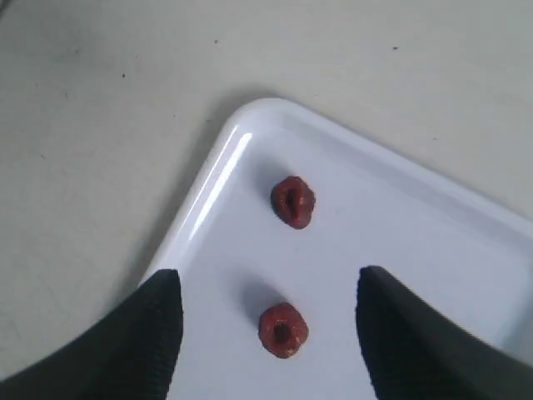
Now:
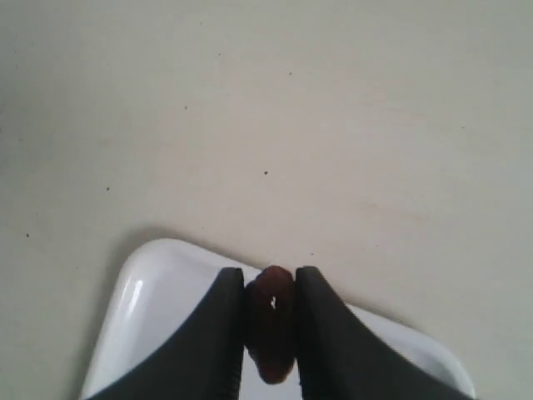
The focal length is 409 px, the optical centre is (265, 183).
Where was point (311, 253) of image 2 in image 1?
[433, 138]
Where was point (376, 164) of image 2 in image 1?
[524, 57]
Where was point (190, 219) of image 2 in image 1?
[303, 85]
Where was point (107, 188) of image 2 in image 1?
[215, 41]
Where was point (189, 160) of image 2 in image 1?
[313, 22]
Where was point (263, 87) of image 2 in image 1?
out of view
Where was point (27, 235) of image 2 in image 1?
[124, 76]
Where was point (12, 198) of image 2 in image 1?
[113, 34]
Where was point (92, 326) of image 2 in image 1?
[184, 174]
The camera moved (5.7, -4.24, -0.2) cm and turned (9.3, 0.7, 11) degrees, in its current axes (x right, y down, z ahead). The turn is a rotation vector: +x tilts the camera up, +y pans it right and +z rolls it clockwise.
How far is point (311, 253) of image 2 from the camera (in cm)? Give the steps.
Same point in image 1: (433, 138)
Lens distortion: small
Corrected for the turn = (433, 138) rotated by (-9.3, -0.7, -11) degrees = (420, 174)
Parallax in x = 420 - 311 = 109 px
Pixels from centre = 420 - 265 = 155 px
Depth = (focal length * move right - pixels from centre * move ahead) / parallax = (409 * 5.7 - 155 * (-0.2)) / 109 = (2331.3 - (-31)) / 109 = 2362.3 / 109 = 21.7 cm
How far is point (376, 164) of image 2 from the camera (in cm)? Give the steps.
Same point in image 1: (524, 57)
Lens distortion: small
Corrected for the turn = (524, 57) rotated by (-9.3, -0.7, -11) degrees = (485, 83)
Parallax in x = 485 - 376 = 109 px
Pixels from centre = 485 - 265 = 220 px
Depth = (focal length * move right - pixels from centre * move ahead) / parallax = (409 * 5.7 - 220 * (-0.2)) / 109 = (2331.3 - (-44)) / 109 = 2375.3 / 109 = 21.8 cm
